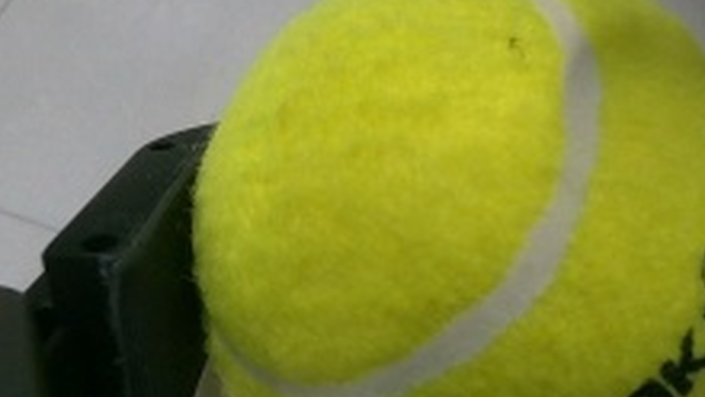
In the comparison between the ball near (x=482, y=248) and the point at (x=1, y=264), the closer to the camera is the ball near (x=482, y=248).
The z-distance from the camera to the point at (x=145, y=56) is 14 cm.
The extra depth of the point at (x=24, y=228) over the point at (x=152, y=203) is 4 cm.
